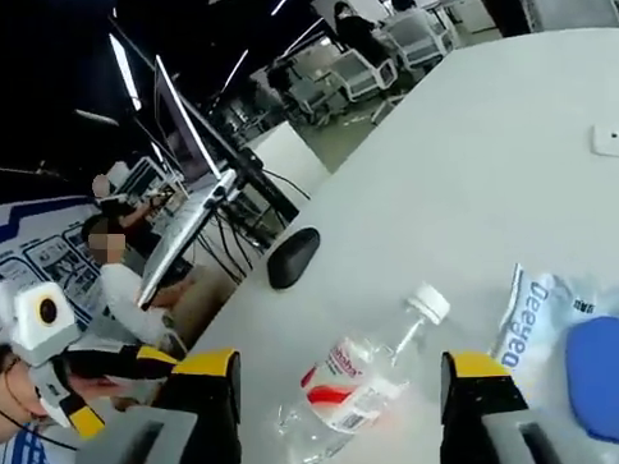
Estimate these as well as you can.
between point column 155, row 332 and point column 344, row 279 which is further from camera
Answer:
Point column 155, row 332
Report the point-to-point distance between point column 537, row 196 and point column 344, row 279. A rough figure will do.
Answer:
Approx. 22 centimeters
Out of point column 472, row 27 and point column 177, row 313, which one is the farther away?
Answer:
Point column 472, row 27
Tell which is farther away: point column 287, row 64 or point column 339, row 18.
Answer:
Point column 287, row 64
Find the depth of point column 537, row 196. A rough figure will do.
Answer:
Approx. 18 centimeters
